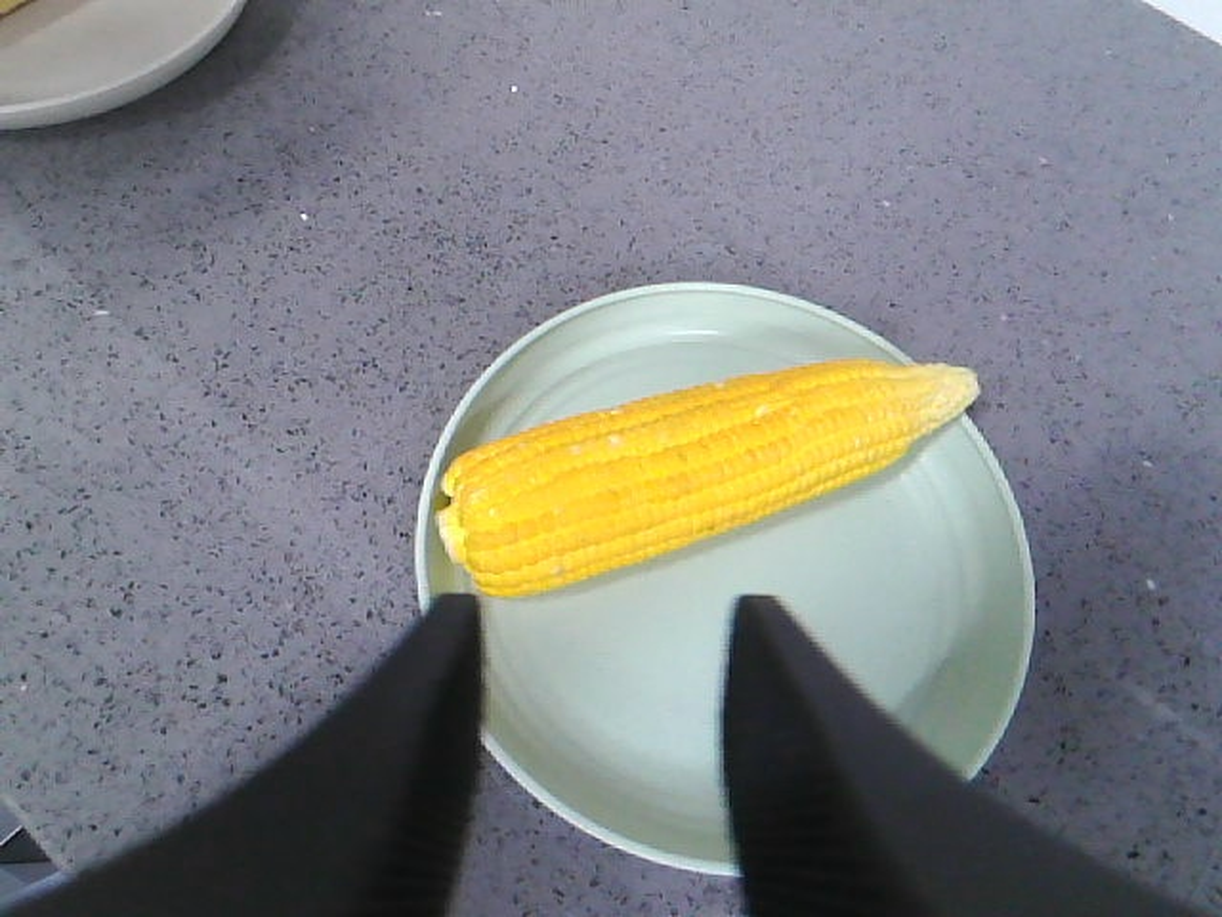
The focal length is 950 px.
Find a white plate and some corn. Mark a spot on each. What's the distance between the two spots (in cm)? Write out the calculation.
White plate: pixel (79, 58), depth ≈ 38.6 cm
Corn: pixel (566, 501), depth ≈ 27.2 cm
Difference in the image plane ≈ 26.3 cm
Depth difference = 38.6 - 27.2 = 11.4 cm
Straight-line distance = sqrt(difference in the image plane^2 + depth difference^2) = sqrt(26.3^2 + 11.4^2) = 28.7 cm
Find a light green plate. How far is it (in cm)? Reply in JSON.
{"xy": [902, 568], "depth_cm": 31.3}
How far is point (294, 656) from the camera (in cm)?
29.1
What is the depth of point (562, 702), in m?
0.283
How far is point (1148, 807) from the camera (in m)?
0.293
